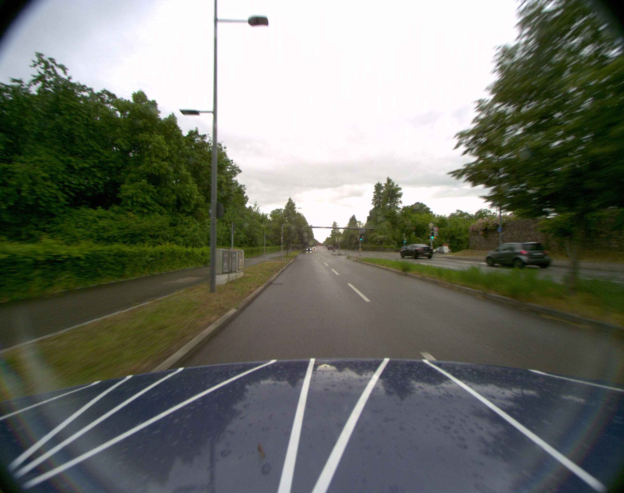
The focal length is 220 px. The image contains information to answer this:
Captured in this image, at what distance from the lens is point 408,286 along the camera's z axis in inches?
346

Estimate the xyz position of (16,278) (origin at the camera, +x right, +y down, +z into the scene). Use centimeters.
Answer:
(-823, 82, 607)

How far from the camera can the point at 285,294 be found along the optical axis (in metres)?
7.96

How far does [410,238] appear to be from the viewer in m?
54.5

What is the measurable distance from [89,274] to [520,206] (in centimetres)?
1377

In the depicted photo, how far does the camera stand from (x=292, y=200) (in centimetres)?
3444

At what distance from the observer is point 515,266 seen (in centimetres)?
1273

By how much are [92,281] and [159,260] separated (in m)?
3.62

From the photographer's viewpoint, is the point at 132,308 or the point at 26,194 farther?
the point at 26,194

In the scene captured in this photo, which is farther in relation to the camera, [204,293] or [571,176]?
[204,293]

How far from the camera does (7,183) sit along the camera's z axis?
12.0 m

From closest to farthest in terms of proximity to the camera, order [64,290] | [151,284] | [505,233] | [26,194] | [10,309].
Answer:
1. [10,309]
2. [64,290]
3. [151,284]
4. [26,194]
5. [505,233]

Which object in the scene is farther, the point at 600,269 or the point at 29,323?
the point at 600,269

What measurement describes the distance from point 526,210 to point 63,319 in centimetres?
1081

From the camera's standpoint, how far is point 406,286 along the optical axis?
29.0ft

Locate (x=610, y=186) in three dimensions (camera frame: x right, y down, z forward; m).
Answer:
(5.24, -1.09, 3.86)

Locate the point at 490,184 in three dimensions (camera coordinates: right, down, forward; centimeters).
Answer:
(462, -168, 572)

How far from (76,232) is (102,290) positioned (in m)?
8.97

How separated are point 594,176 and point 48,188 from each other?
24.6 m

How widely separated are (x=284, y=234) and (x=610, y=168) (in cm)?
2901

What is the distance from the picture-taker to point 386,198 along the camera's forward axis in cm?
6084

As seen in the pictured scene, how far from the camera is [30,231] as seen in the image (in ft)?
44.0

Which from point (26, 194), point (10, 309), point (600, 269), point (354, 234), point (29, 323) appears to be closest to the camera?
point (29, 323)
